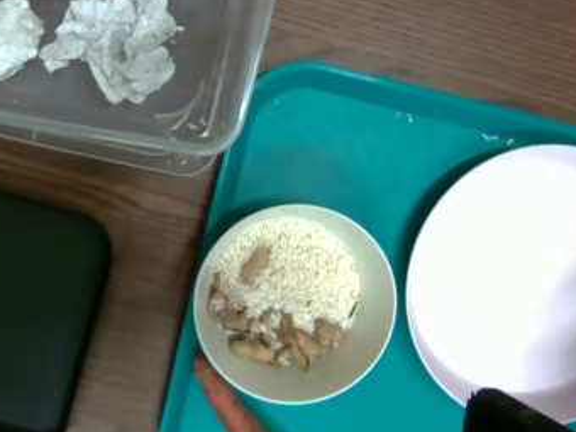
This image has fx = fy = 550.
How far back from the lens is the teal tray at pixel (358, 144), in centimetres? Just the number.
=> 36.2
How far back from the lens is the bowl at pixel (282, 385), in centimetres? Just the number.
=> 33.9
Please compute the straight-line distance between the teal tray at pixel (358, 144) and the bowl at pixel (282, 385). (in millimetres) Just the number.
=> 162
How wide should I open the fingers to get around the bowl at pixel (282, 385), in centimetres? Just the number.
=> 12.2
